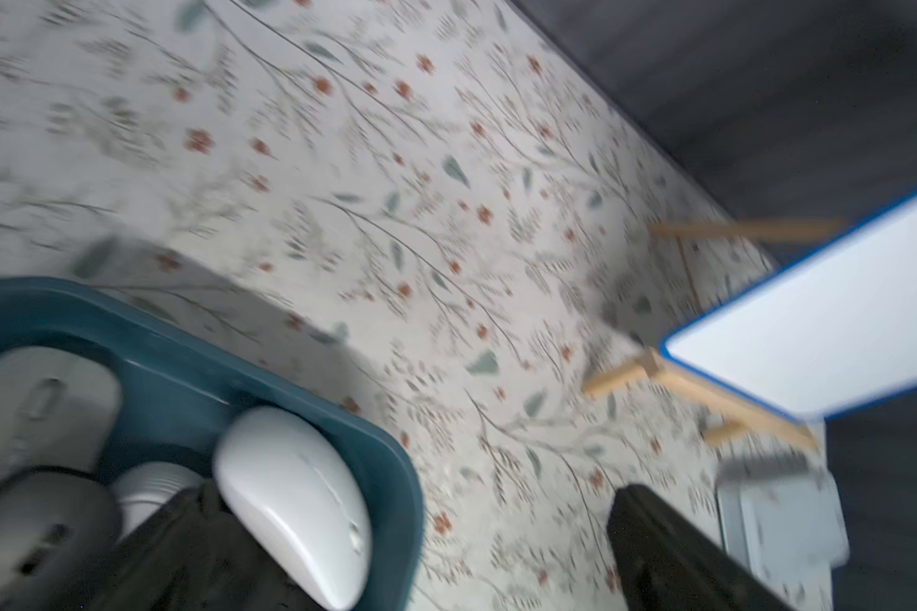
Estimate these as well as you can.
The arm's lateral step to align the jaws with the scroll wheel at pixel <48, 390> is 169 millimeters left.
The straight-line distance between the gripper tips and the mouse at pixel <290, 491> is 139 millimeters.
The remaining forward travel before the fingers are even with the scroll wheel at pixel <48, 390> is 90 millimeters.
